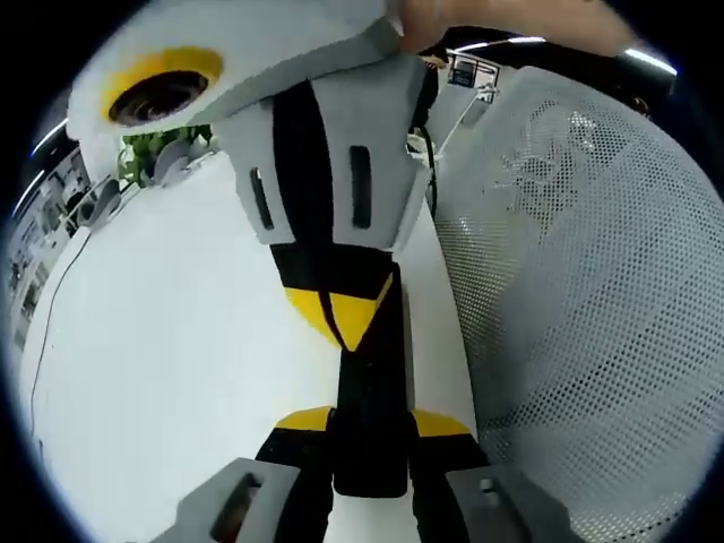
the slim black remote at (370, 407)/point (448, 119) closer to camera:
The slim black remote at (370, 407)
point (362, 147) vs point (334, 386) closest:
Point (362, 147)
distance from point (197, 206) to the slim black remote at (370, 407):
34.0 centimetres
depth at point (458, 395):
13.4 centimetres
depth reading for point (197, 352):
13.8 centimetres
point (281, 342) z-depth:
15.0 centimetres
